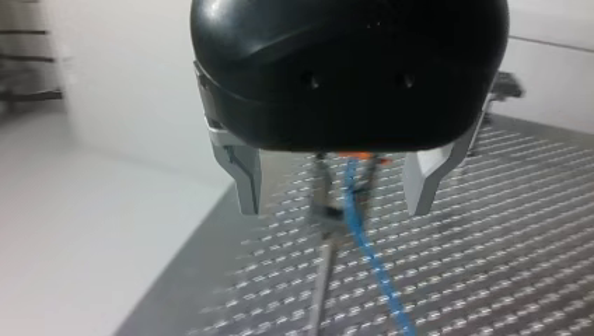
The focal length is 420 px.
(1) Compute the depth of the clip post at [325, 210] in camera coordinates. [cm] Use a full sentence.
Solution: Looking through the camera, the clip post at [325, 210] is about 23.3 cm away.
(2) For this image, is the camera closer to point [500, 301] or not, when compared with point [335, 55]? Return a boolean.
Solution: False
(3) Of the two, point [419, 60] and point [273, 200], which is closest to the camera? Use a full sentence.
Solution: From the camera's viewpoint, the closer of point [419, 60] and point [273, 200] is point [419, 60].
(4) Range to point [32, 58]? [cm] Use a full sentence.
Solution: Along the camera's viewing axis, point [32, 58] is 180.0 cm out.
